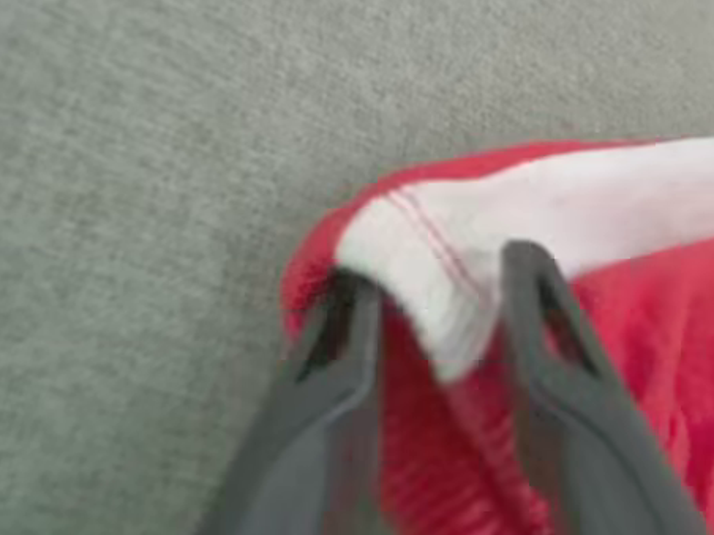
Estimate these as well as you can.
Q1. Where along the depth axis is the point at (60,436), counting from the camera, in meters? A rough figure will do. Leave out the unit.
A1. 0.10

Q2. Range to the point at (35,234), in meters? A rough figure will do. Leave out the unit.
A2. 0.10

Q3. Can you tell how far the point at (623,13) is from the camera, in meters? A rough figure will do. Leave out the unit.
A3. 0.20

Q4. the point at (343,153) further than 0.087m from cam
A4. yes

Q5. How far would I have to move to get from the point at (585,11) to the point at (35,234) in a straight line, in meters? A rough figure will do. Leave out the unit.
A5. 0.15

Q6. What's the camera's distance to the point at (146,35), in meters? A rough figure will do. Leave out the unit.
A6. 0.11

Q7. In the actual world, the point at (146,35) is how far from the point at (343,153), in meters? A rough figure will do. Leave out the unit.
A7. 0.04

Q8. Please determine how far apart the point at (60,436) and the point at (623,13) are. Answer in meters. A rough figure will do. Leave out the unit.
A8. 0.18

